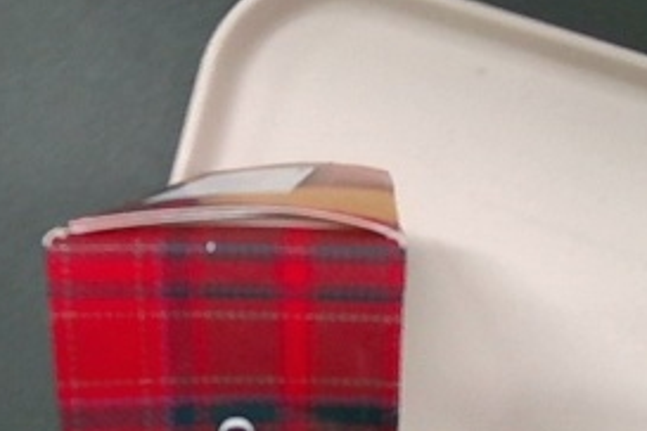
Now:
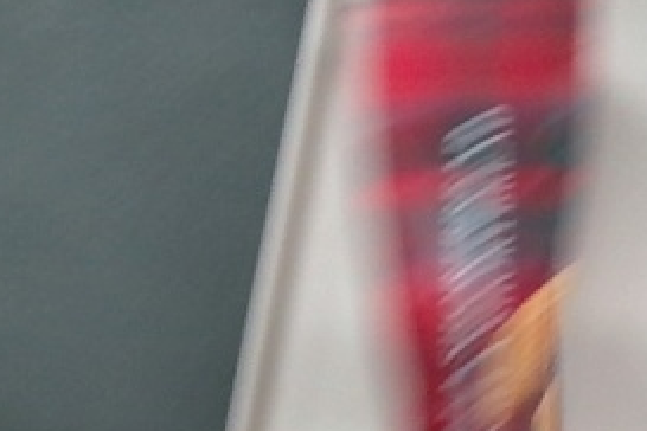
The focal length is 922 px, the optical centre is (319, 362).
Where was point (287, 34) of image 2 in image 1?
[171, 107]
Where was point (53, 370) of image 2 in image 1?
out of view
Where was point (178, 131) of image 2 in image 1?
[47, 198]
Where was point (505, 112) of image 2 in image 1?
moved
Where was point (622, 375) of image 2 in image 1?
out of view
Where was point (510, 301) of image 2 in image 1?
moved
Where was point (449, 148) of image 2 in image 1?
moved
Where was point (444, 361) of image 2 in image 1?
moved
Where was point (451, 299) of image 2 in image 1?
moved
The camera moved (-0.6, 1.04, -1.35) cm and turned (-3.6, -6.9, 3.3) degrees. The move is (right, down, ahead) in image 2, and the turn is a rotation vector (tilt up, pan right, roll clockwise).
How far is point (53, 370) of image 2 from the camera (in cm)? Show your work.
Same point in image 1: out of view, so can't triangulate
Depth by eye ≈ 28.9 cm
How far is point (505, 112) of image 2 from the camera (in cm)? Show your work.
Same point in image 1: it moved, so can't triangulate
Depth by eye ≈ 21.7 cm
